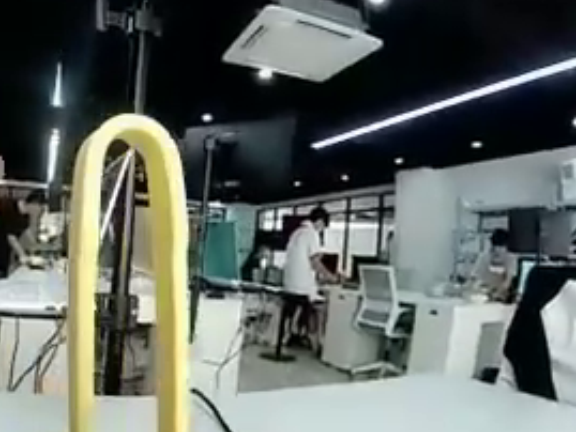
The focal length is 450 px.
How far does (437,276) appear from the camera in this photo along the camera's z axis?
18.391 feet

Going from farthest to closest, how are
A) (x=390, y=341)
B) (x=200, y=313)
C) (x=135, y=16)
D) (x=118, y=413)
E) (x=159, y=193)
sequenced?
1. (x=390, y=341)
2. (x=200, y=313)
3. (x=135, y=16)
4. (x=118, y=413)
5. (x=159, y=193)

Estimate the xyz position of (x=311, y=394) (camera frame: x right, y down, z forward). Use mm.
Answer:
(53, 289, 710)

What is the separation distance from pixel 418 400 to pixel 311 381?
2880mm

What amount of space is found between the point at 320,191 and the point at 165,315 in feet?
19.384

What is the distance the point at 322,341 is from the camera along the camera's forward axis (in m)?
4.374

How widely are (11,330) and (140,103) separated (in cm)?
136.2

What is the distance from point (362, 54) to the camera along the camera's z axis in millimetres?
3177

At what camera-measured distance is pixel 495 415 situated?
630 millimetres

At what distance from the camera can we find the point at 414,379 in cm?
87.5

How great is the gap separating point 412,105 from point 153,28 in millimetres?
4052

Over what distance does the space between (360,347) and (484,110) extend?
2.939 metres

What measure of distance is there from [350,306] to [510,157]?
9.639 ft

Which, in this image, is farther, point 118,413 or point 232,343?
point 232,343

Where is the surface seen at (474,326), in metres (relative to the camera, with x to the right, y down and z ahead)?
(1.456, 0.766, 3.136)

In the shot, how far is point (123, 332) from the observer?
767 mm

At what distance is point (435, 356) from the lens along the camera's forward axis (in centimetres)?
303.6

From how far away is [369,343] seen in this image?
3947 millimetres

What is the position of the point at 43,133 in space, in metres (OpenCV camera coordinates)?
(-2.924, -1.065, 4.880)

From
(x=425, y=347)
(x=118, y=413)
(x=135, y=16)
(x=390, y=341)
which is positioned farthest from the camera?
(x=390, y=341)

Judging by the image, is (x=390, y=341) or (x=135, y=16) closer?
(x=135, y=16)

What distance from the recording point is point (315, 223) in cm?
457.7
